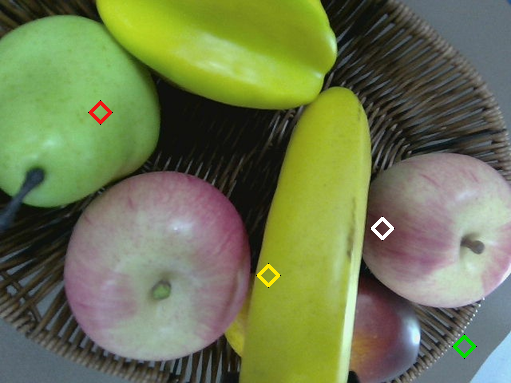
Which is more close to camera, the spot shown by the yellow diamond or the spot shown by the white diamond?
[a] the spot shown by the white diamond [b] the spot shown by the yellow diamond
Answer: b
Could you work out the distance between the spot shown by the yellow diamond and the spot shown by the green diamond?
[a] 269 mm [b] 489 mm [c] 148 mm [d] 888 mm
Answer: a
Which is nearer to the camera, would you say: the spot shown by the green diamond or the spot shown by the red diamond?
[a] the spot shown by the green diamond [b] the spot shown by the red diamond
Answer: b
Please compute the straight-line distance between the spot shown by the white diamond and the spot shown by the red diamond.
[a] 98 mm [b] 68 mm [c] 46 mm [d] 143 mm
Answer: d
